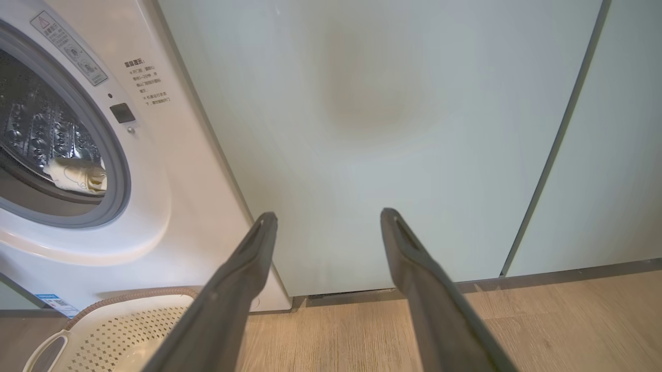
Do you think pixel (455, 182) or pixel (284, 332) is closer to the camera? pixel (455, 182)
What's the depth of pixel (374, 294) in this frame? 22.5 inches
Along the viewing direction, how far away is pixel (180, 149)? 12.1 inches
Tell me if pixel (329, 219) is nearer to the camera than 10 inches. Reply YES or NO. NO
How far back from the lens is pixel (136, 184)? 14.3 inches
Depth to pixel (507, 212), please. 15.0 inches
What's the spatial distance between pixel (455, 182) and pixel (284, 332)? 18.1 inches
